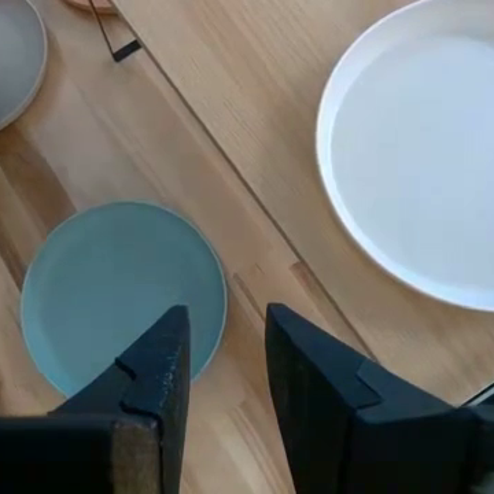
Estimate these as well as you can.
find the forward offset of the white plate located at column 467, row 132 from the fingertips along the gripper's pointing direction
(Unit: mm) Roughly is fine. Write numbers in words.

One hundred seventy millimetres

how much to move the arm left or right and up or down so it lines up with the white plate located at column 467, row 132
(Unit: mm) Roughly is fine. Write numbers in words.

Right one hundred fifty-three millimetres; up twenty-nine millimetres

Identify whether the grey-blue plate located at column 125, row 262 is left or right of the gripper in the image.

Left

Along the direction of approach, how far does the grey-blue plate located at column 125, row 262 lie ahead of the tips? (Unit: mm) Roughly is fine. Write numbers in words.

Two hundred ninety-four millimetres

